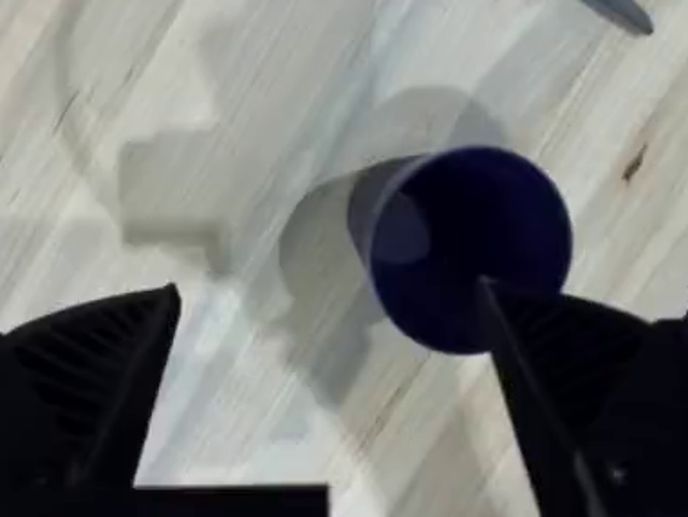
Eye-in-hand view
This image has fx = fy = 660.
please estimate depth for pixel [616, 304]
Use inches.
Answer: 14.4
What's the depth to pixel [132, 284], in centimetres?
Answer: 31.6
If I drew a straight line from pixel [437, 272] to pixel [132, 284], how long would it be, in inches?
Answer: 5.8
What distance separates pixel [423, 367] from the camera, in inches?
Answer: 13.9
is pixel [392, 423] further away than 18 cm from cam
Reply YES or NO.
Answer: YES
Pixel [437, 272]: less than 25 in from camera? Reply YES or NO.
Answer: YES
